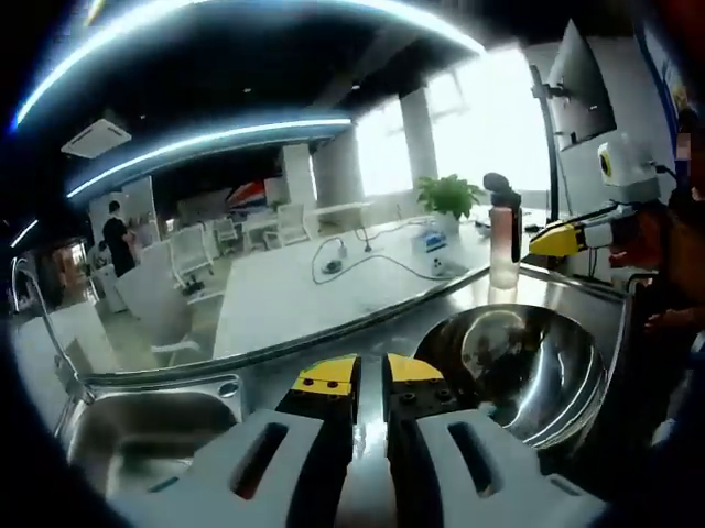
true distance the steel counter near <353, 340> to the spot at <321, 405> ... 0.33 metres
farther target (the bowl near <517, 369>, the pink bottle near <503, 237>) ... The pink bottle
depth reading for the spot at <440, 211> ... 1.16 metres
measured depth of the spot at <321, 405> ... 0.07 metres
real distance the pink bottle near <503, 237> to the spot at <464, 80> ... 3.28 metres
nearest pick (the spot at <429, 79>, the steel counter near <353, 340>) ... The steel counter near <353, 340>
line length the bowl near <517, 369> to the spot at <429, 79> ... 4.06 metres
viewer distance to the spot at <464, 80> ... 2.36 metres
